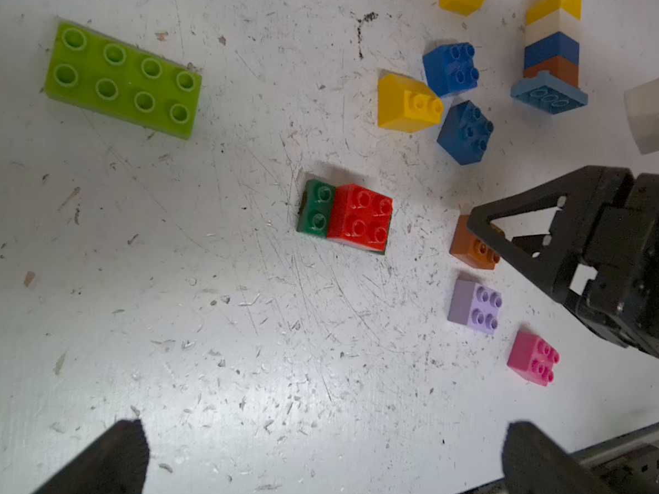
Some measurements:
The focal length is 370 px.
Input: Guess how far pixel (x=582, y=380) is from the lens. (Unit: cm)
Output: It's about 38.7 centimetres away.
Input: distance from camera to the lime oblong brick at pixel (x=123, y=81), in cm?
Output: About 17.1 centimetres from the camera.
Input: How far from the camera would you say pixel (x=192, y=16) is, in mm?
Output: It's roughly 196 millimetres from the lens.
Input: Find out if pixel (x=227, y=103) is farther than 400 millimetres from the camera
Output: no
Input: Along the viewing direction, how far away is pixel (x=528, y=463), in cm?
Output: Pixel (x=528, y=463) sits about 8.6 centimetres away.
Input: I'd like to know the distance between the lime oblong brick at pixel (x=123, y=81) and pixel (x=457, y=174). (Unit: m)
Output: Roughly 0.237 metres in a straight line.
